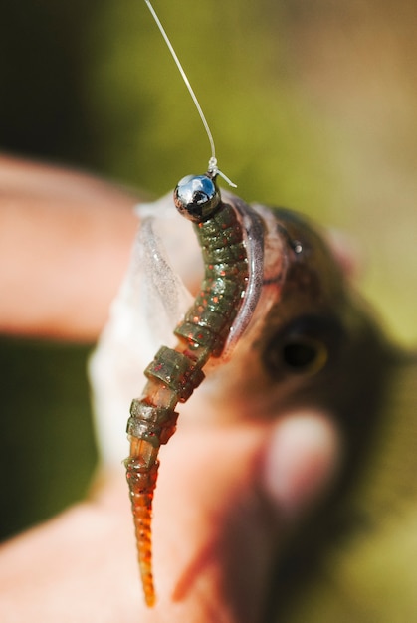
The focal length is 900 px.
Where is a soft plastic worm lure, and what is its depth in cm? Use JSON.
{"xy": [188, 348], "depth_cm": 10.5}
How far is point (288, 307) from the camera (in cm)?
11.9
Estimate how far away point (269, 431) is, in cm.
15.2
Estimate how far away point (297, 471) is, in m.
0.156
